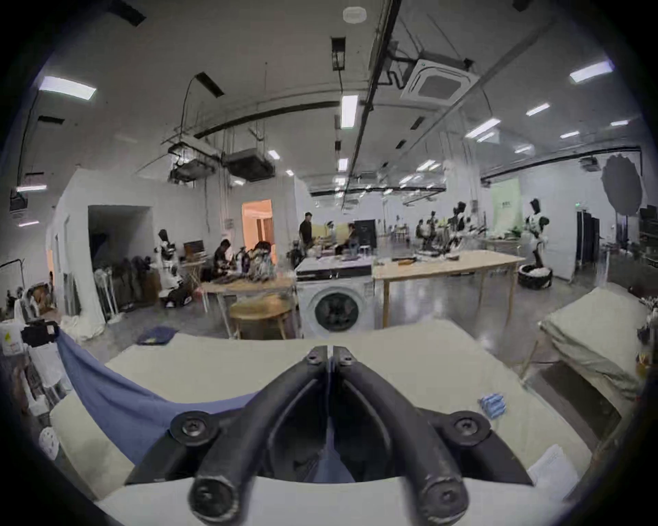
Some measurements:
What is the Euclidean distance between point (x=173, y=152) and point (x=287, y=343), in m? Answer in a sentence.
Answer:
In the real scene, point (x=173, y=152) and point (x=287, y=343) are separated by 5.72 metres, point to point.
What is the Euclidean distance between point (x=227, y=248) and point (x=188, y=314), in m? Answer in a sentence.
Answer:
In the real scene, point (x=227, y=248) and point (x=188, y=314) are separated by 1.61 metres, point to point.
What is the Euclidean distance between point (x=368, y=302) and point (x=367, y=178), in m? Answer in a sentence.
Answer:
In the real scene, point (x=368, y=302) and point (x=367, y=178) are separated by 7.69 metres, point to point.
